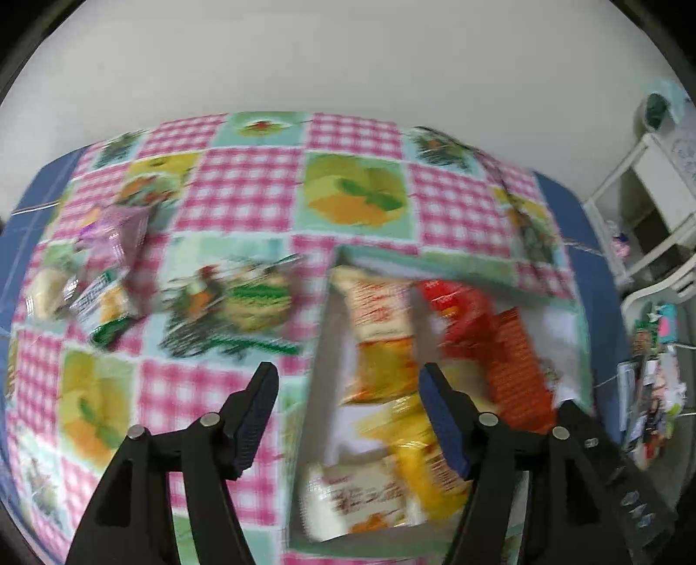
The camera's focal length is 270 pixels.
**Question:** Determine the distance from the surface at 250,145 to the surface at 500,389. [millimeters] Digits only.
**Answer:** 359

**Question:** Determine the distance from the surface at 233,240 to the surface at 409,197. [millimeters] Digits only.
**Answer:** 184

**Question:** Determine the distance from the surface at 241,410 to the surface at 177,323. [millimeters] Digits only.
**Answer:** 155

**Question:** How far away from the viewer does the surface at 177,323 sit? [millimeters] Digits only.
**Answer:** 189

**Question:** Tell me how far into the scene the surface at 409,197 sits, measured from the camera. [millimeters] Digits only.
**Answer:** 266

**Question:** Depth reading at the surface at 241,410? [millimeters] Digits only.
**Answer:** 77

